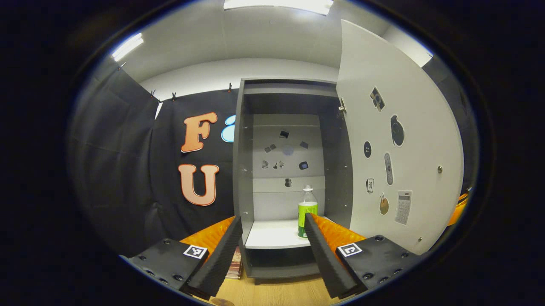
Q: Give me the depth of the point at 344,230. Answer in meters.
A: Roughly 0.092 m.
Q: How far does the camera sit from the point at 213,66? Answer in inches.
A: Depth: 60.5 in.
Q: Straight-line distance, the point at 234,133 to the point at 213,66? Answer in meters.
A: Somewhere around 2.017 m.
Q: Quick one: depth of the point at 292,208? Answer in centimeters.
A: The depth is 61.9 cm.
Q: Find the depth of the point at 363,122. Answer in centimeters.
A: Roughly 33.5 cm.
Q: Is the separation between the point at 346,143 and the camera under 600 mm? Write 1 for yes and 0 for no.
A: 1
